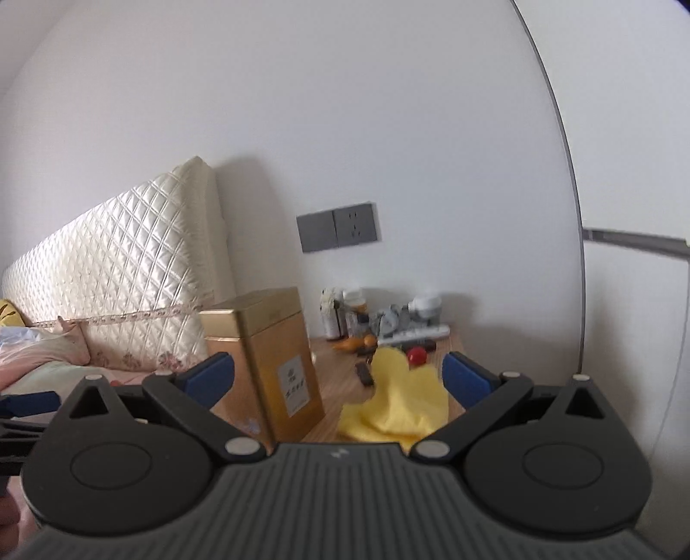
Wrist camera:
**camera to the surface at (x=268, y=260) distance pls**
About 0.719 meters.

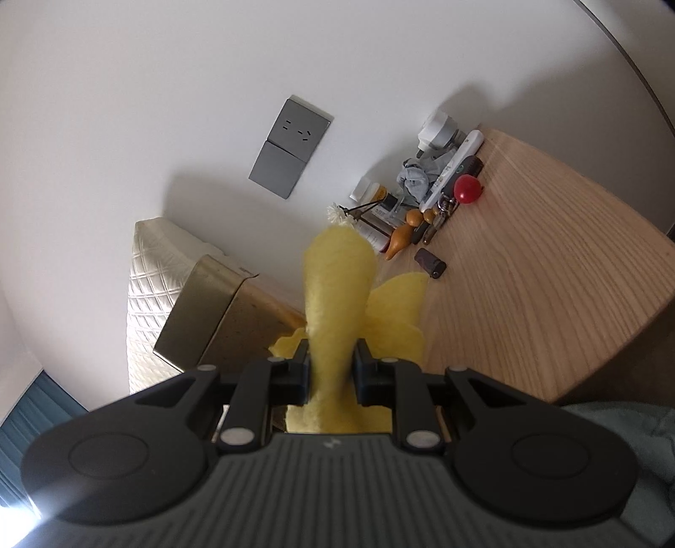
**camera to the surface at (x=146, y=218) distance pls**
About 0.638 meters.

